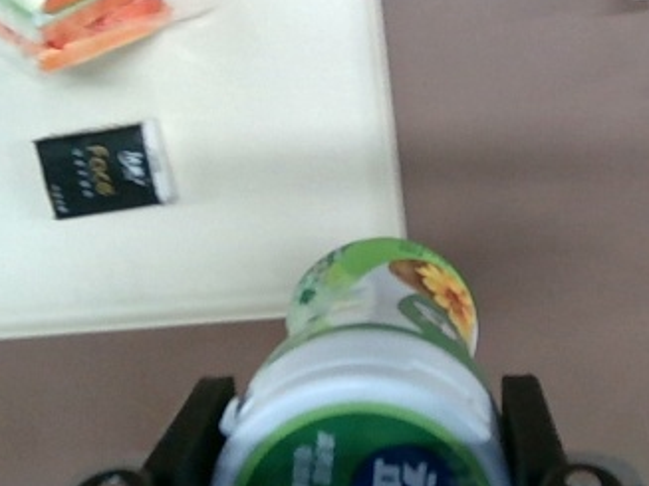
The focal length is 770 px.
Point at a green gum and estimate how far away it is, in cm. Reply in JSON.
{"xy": [364, 471], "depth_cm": 13.1}
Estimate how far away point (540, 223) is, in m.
0.511
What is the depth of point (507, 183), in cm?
50.6
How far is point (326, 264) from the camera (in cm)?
20.4
